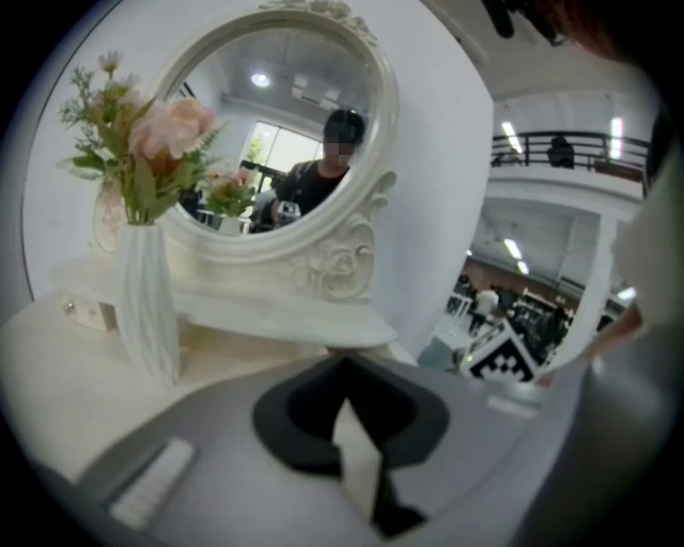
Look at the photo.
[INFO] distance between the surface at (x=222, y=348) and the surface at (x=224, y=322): 9 centimetres
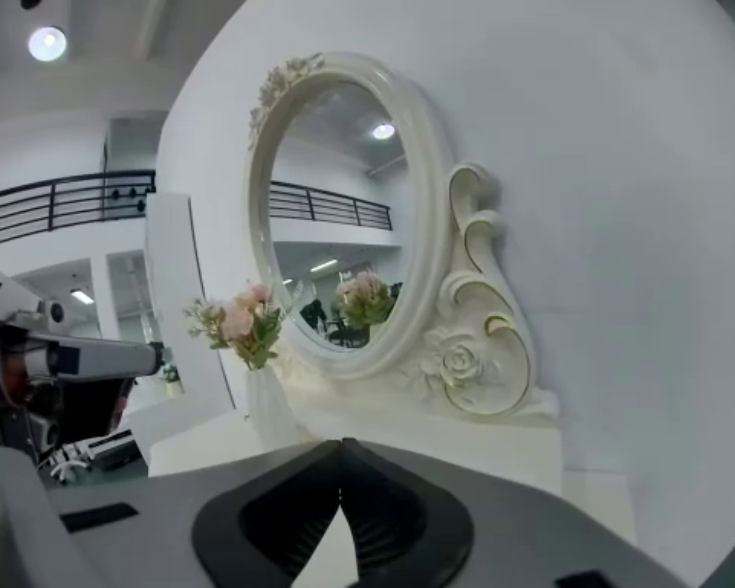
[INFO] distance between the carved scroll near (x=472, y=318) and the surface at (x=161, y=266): 140 centimetres
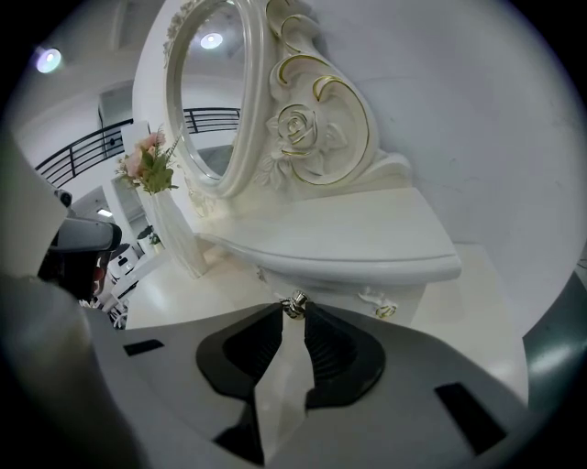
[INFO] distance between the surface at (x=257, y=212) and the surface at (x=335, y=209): 17 centimetres
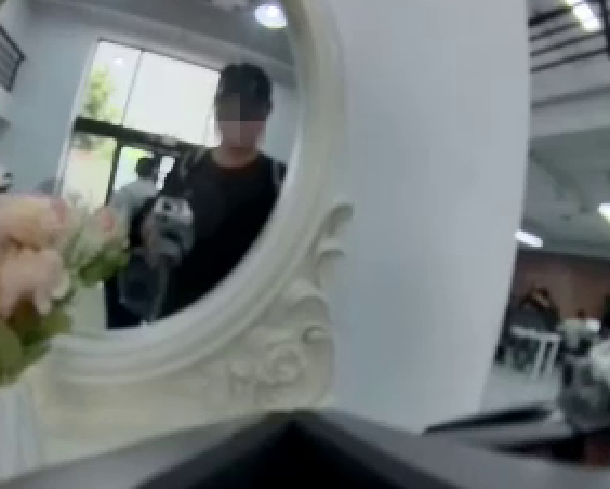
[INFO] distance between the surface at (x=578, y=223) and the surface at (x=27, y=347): 549 centimetres
